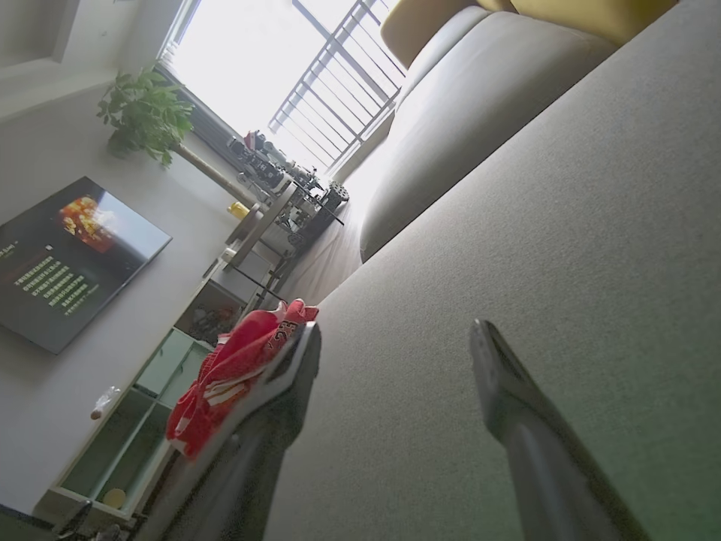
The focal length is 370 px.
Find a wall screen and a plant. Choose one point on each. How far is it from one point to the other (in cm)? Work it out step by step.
Wall screen: at (49, 260), depth ~ 214.7 cm
Plant: at (143, 113), depth ~ 299.6 cm
Offset in the image plane ~ 123.4 cm
Depth offset = 299.6 - 214.7 = 84.9 cm
Straight-line distance = sqrt(offset in the image plane**2 + depth offset**2) = sqrt(123.4**2 + 84.9**2) = 149.8 cm
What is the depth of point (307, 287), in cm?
234.1
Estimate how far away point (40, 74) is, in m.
2.699
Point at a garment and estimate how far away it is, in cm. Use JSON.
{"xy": [230, 372], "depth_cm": 51.2}
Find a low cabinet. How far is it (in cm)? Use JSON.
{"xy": [132, 427], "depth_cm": 191.8}
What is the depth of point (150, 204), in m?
2.907
